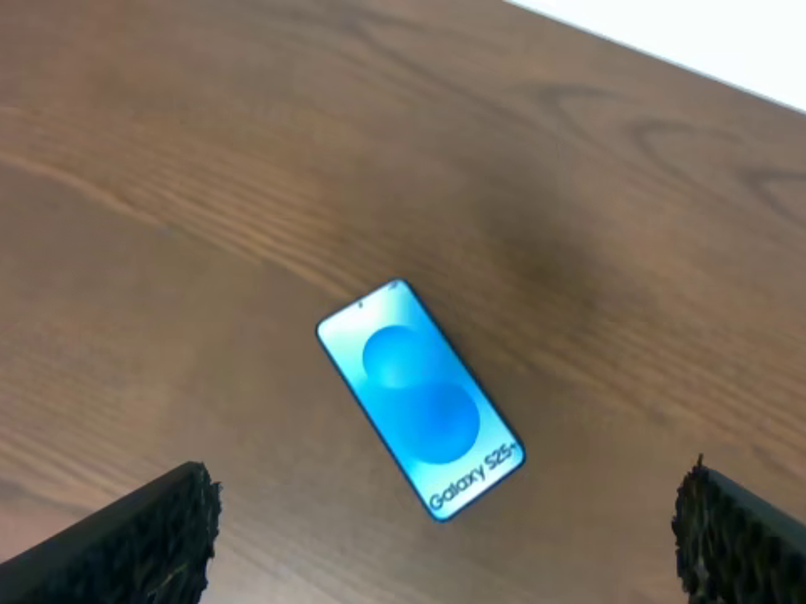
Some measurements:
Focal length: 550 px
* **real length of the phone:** 15.8 centimetres
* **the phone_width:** 7.3 centimetres
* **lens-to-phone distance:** 36.2 centimetres
